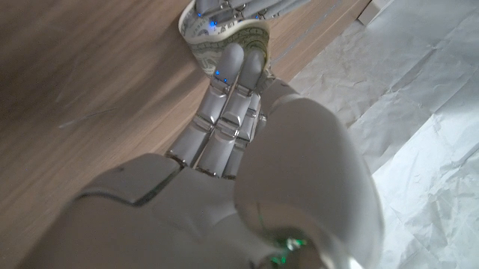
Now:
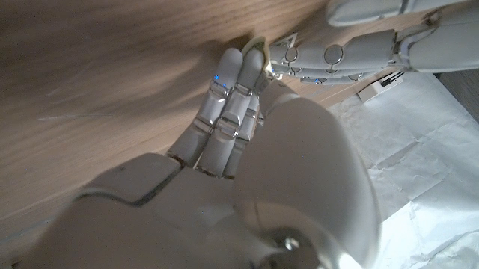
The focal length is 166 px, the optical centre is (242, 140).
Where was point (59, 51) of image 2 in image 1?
[47, 52]
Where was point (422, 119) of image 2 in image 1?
[437, 21]
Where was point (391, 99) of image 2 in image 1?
[398, 11]
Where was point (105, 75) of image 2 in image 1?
[94, 67]
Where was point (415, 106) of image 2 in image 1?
[427, 9]
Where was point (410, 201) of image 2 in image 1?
[433, 114]
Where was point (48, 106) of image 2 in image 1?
[61, 112]
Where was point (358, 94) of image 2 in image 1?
[358, 19]
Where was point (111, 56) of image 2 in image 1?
[93, 45]
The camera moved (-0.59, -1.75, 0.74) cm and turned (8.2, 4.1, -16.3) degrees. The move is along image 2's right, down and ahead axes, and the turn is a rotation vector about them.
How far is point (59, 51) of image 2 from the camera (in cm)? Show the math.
In image 1: (47, 52)
Lens distortion: small, but non-square pixels can throw off triangulation
Depth ≈ 7.7 cm
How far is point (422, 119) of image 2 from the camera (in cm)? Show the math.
In image 1: (437, 21)
Lens distortion: small, but non-square pixels can throw off triangulation
Depth ≈ 63.3 cm
